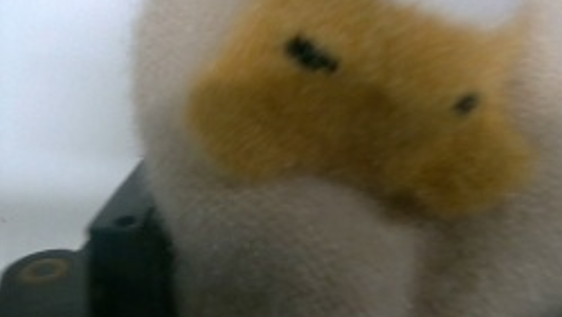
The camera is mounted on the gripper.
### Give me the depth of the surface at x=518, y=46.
That's 6.8 centimeters.

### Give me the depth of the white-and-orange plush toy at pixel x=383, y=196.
That's 7.2 centimeters.

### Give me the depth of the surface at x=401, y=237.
That's 7.2 centimeters.

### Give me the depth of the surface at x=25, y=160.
That's 12.3 centimeters.

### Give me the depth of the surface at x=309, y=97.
That's 6.9 centimeters.

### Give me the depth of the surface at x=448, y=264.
That's 7.1 centimeters.

